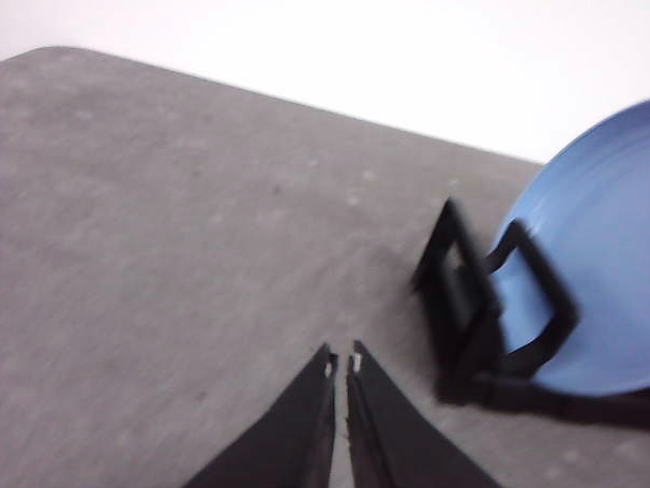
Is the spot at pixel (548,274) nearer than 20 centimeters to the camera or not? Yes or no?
no

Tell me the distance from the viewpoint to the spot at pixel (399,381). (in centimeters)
about 30 centimeters

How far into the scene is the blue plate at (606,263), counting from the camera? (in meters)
about 0.32 meters

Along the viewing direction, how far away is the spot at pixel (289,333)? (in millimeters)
about 313 millimeters

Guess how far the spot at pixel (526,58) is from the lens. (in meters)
about 0.66 meters

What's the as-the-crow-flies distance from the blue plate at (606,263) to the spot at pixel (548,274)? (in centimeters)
about 6 centimeters

